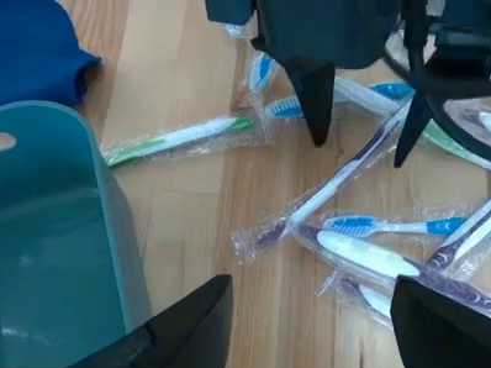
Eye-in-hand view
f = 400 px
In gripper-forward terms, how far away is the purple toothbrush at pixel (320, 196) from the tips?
That'd be 15 centimetres.

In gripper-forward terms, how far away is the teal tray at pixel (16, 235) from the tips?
That'd be 14 centimetres.

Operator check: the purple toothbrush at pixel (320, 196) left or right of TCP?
right

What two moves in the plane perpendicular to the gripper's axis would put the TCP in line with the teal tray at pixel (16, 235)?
Move the gripper 18 centimetres left and 4 centimetres down.

